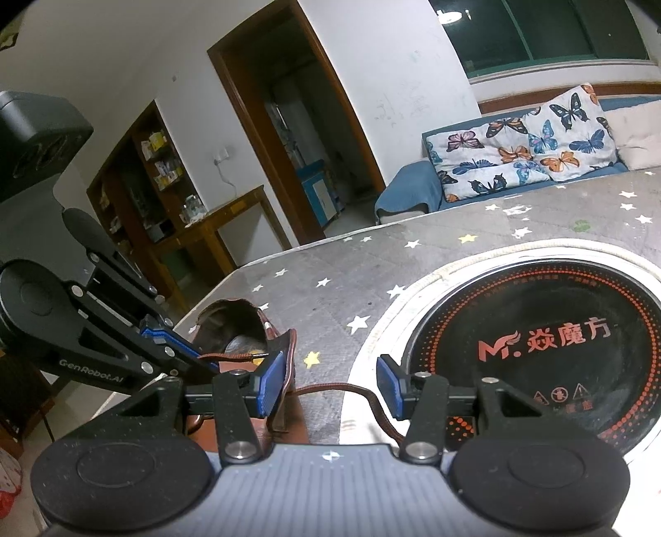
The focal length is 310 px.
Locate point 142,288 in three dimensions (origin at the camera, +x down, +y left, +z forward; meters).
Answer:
(0.001, 0.123, 0.173)

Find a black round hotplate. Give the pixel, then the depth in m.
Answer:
(558, 331), 0.188 m

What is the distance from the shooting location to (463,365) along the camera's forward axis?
0.212 m

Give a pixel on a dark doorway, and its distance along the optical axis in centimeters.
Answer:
(298, 136), 366.9 centimeters

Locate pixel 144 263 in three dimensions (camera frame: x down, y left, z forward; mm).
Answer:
(-333, 2630, 3751)

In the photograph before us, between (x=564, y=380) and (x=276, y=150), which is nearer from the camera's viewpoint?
(x=564, y=380)

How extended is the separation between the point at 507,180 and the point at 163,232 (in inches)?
181.29

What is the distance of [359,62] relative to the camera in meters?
1.579

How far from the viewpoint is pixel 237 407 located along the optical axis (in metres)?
0.076

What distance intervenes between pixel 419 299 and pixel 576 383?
18.4cm

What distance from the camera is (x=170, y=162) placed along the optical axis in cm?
282.2

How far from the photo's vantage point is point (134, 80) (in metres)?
2.097

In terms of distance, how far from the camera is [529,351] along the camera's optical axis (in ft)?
0.621

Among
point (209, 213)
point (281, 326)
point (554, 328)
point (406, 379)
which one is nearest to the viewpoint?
point (406, 379)

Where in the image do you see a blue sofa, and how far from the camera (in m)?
[407, 186], 1.300 m

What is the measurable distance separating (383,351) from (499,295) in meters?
0.122

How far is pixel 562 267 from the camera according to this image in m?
0.241

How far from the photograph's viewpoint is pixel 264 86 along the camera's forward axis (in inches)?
125.58

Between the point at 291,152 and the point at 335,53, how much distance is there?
1920mm

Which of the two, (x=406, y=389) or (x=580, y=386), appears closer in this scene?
(x=406, y=389)
